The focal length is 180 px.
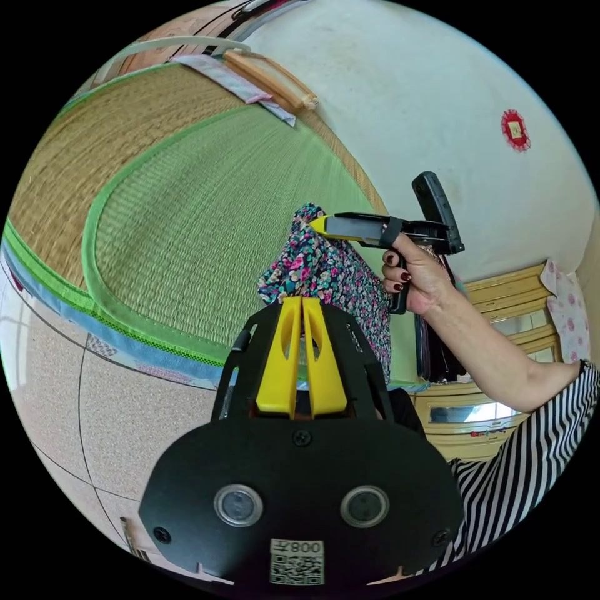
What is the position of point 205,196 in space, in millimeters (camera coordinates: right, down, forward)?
(-130, -145, 188)

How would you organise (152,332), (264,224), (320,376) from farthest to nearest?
(264,224) > (152,332) > (320,376)

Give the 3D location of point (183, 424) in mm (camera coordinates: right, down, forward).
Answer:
(-526, 525, 562)

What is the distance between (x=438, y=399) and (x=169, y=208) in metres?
2.086

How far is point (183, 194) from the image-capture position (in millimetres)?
164

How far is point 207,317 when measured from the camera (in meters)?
0.172

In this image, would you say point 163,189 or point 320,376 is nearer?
point 320,376

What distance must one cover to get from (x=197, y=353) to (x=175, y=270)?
8.9cm

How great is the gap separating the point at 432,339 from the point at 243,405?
110.5cm

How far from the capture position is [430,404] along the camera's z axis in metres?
1.268

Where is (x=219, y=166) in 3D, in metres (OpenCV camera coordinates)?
(-0.130, -0.218, 0.208)

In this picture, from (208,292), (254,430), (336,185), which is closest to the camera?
(254,430)

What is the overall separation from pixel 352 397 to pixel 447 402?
1993mm

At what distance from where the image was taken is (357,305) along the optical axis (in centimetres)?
31.8

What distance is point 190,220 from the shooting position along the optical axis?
17.1cm

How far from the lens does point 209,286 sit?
0.590 ft

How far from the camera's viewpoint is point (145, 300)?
12.7 cm

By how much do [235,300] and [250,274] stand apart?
0.043m

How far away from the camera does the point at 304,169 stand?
0.380 m

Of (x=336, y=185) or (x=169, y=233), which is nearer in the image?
(x=169, y=233)

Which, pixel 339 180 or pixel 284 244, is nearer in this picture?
pixel 284 244

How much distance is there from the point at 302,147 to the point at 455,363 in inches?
46.56

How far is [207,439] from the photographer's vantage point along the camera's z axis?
0.043m
